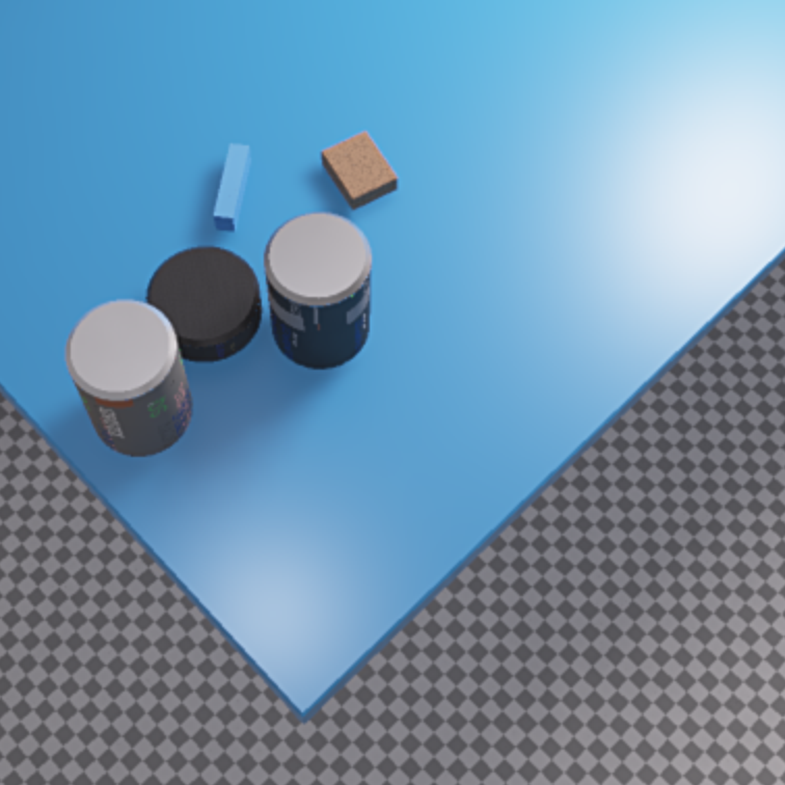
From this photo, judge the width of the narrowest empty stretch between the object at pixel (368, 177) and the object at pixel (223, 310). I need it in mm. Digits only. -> 101
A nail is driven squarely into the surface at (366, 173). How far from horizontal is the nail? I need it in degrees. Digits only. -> 90
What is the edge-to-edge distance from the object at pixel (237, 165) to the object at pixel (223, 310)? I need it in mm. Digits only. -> 32
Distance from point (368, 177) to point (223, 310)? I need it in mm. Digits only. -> 166
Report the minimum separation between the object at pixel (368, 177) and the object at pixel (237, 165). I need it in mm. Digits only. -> 57
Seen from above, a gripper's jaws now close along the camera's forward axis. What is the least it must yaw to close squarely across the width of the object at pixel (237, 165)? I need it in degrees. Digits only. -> 82
